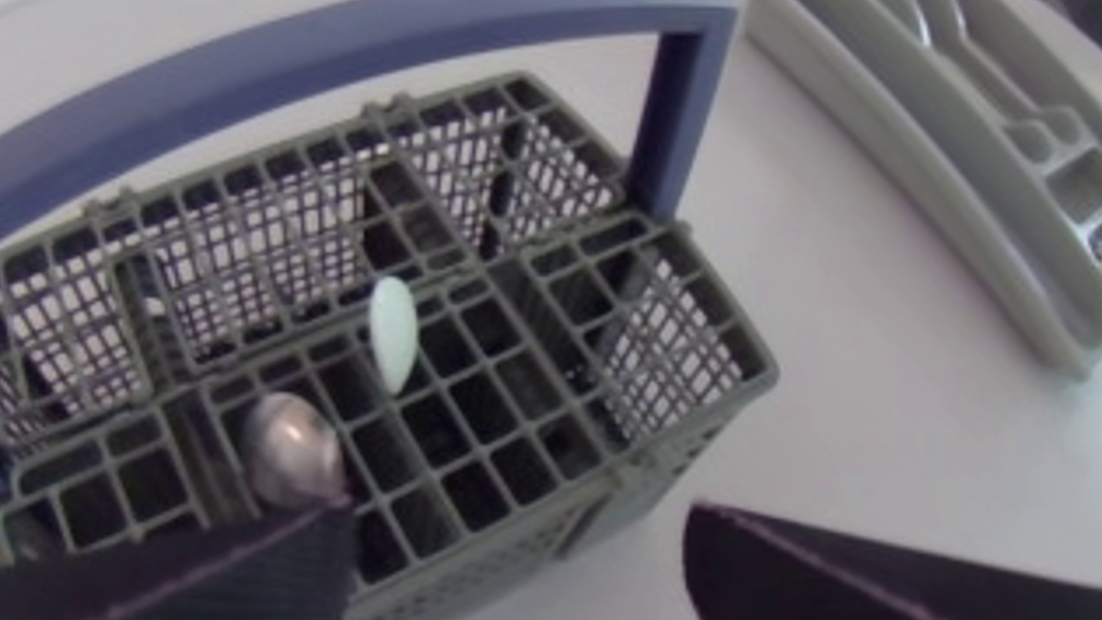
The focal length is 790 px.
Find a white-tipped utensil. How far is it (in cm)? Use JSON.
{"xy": [386, 327], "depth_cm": 18.6}
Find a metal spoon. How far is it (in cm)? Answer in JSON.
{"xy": [292, 450], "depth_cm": 17.2}
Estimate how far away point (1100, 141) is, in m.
0.53
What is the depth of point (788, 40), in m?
0.49
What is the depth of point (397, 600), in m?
0.18
